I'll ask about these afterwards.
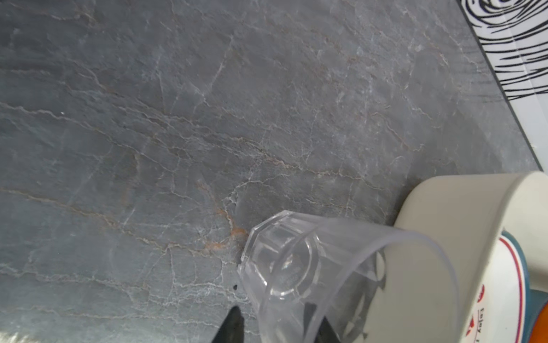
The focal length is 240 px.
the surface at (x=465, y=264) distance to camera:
0.141m
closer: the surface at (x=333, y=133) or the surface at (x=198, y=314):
The surface at (x=198, y=314)
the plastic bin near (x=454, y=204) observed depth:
0.167m
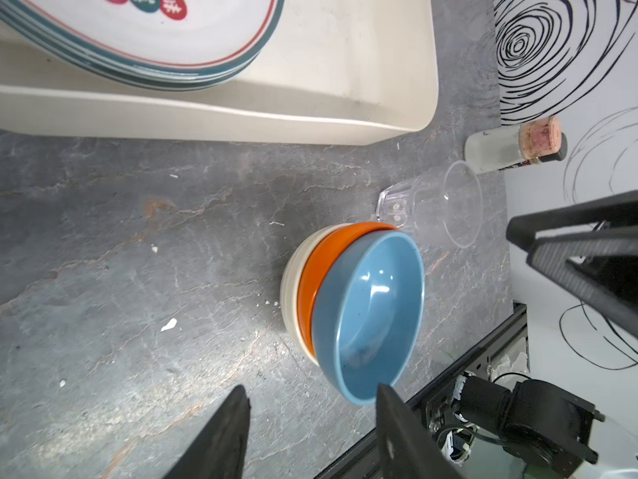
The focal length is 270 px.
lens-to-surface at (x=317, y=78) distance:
0.278m
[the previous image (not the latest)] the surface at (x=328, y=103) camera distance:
0.178m
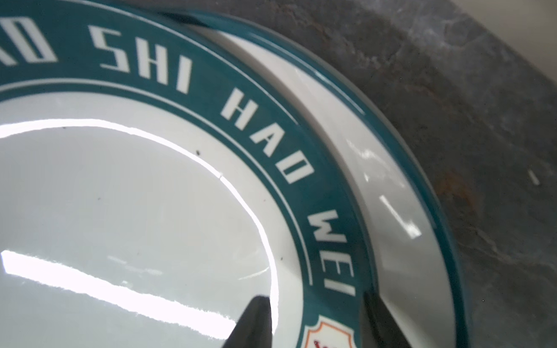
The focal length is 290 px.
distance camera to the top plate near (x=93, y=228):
0.128m
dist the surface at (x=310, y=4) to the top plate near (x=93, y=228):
0.119m
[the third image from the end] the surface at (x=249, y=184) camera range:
0.154m
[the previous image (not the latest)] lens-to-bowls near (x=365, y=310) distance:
0.241m
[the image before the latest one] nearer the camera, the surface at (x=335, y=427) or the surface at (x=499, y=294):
The surface at (x=335, y=427)
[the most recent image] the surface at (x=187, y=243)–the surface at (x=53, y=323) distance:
0.072m
